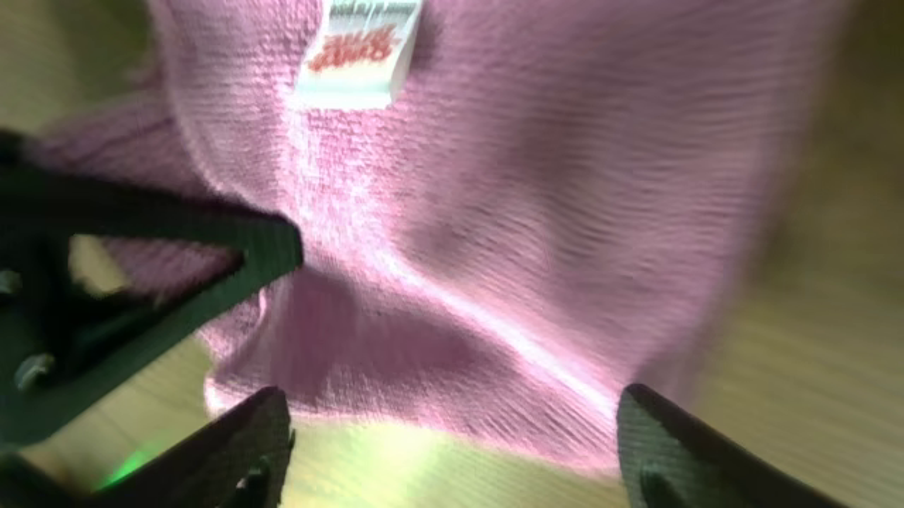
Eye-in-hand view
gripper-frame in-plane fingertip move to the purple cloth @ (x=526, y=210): right: 2 cm, up: 3 cm
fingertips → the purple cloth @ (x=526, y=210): 6 cm
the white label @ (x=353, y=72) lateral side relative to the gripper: left
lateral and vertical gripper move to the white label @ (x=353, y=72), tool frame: left: 2 cm, up: 7 cm
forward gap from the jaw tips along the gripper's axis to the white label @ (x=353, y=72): 3 cm
